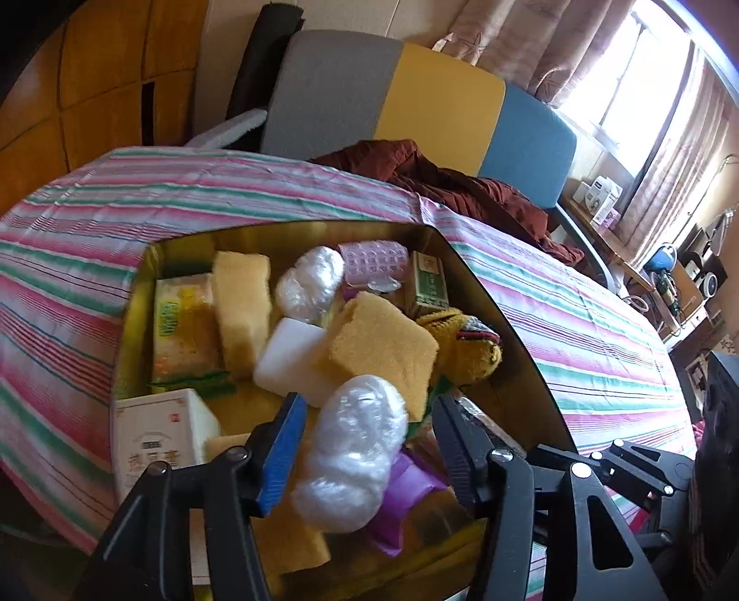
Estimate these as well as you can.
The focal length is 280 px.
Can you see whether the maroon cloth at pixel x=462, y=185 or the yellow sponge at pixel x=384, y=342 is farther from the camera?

Of the pair the maroon cloth at pixel x=462, y=185 and the yellow sponge at pixel x=384, y=342, the one farther out is the maroon cloth.

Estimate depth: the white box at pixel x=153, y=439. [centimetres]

In camera coordinates, the white box at pixel x=153, y=439 has a depth of 9.8 cm.

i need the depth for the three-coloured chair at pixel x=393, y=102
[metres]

The three-coloured chair at pixel x=393, y=102 lies at roughly 0.701 m from the camera.

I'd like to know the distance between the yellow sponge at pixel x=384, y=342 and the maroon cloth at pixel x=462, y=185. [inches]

Straight-line distance, the yellow sponge at pixel x=384, y=342 to the maroon cloth at pixel x=462, y=185: 21.0 in.

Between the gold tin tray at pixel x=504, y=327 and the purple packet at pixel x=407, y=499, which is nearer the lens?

Of the purple packet at pixel x=407, y=499 and the gold tin tray at pixel x=504, y=327, the shallower in depth is the purple packet.

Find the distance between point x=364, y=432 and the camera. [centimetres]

Along the camera's viewing axis, point x=364, y=432 is 11.3 cm out.

